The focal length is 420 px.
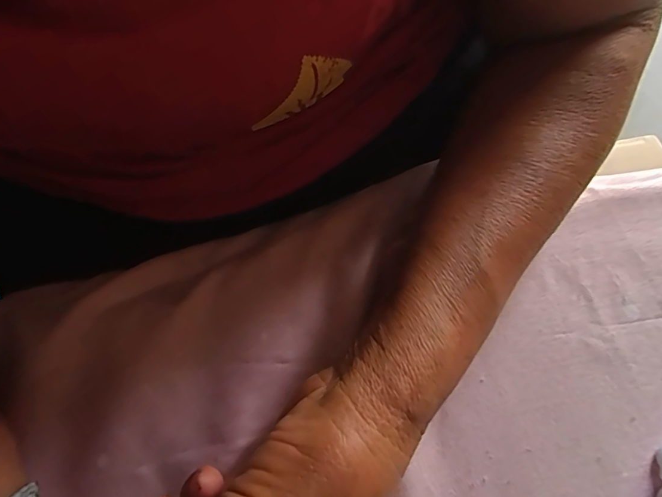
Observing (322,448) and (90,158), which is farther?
(90,158)

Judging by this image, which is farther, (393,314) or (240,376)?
(240,376)

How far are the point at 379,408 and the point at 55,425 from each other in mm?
152

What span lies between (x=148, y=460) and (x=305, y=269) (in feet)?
0.379

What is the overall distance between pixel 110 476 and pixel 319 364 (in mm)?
107

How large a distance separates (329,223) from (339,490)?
0.132 meters

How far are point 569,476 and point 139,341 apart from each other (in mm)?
216

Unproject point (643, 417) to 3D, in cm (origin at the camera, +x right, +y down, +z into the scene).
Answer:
(15.4, 8.3, 20.8)

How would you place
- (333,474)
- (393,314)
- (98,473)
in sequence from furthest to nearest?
(98,473) > (393,314) > (333,474)

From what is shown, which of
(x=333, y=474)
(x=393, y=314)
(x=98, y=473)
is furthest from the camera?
(x=98, y=473)

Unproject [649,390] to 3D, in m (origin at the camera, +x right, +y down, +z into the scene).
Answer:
(0.160, 0.071, 0.212)

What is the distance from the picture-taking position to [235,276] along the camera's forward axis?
0.710 feet

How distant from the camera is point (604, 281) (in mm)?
224

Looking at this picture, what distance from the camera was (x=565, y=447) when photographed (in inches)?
8.04

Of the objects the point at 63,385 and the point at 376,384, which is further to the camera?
the point at 63,385

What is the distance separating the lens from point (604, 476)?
0.661ft

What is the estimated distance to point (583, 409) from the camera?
0.208 meters

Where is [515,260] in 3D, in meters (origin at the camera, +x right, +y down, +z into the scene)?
(0.076, 0.005, 0.174)

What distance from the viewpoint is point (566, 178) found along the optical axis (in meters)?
0.180

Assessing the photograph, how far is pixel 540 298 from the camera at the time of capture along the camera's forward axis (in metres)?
0.220

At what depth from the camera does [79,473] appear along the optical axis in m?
0.188

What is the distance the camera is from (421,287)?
0.553ft

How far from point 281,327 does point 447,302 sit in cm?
8.6
